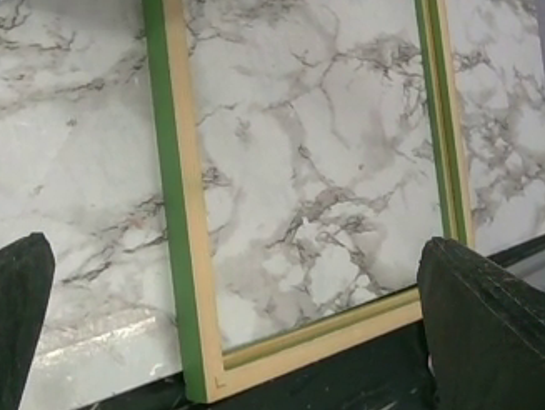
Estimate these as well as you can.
Q1. Estimate how far from the lens point x=134, y=324 is.
A1. 37.2 cm

Q2. Estimate how far from the lens point x=325, y=22 is.
A2. 51.3 cm

Q3. Estimate how far from the lens point x=87, y=385 is.
A3. 34.9 cm

Q4. Estimate how far from the lens point x=312, y=20 is.
A4. 50.1 cm

Q5. Estimate how far from the lens point x=10, y=394 is.
A5. 12.4 cm

Q6. Estimate how far from the lens point x=84, y=115 is.
A6. 35.7 cm

Q7. what depth is point x=134, y=257 at
A7. 37.5 cm

